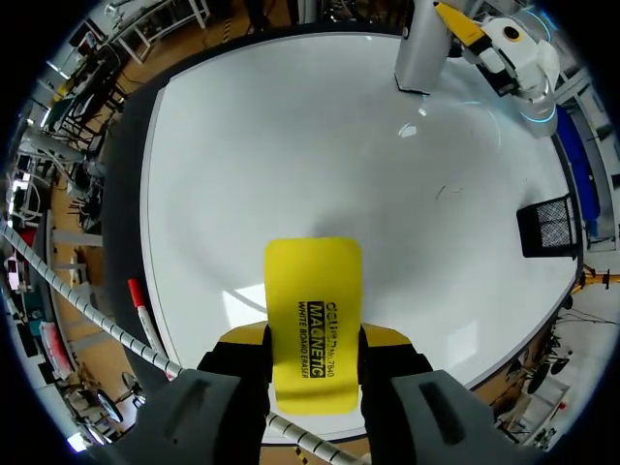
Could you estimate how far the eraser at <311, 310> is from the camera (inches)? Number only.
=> 3.5
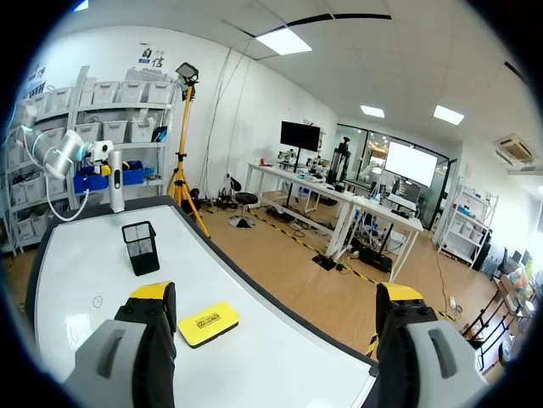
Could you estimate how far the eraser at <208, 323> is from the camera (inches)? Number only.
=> 9.5
